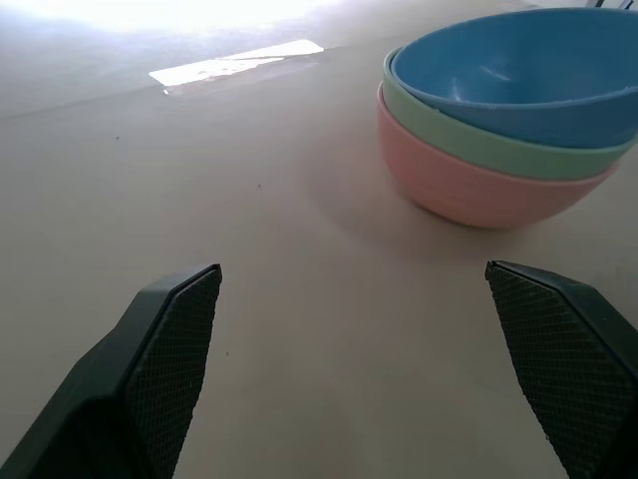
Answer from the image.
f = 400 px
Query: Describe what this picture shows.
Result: A gripper with two dark, textured fingers is held over a pale surface, with a stack of blue, green and pink bowls at the upper right.
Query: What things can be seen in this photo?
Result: Three stacked bowls, a pale flat surface and two dark gripper fingers are in view.
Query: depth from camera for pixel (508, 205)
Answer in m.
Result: The depth is 0.191 meters.
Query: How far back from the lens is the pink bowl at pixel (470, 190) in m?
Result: Estimated at 0.191 meters.
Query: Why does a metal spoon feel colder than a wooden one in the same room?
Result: Metal conducts heat away from your hand faster than wood does.
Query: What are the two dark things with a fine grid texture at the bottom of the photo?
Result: Gripper fingers
